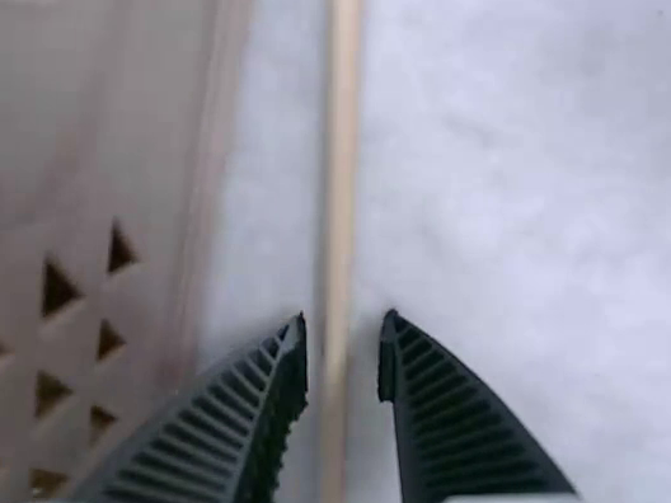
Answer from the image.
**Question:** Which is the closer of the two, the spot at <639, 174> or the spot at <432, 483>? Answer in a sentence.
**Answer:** It looks like the spot at <432, 483> is nearer.

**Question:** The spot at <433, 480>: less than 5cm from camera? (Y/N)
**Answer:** N

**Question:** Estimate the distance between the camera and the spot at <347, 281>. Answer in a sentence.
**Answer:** I'd say 12.4cm.

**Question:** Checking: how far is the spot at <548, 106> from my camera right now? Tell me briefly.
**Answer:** 10.9cm or so.

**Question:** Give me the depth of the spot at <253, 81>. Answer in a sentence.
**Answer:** The depth is 11.7cm.

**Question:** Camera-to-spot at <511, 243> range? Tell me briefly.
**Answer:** Somewhere near 11.8cm.

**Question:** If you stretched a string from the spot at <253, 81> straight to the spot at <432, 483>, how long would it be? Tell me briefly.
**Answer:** About 8.1cm.

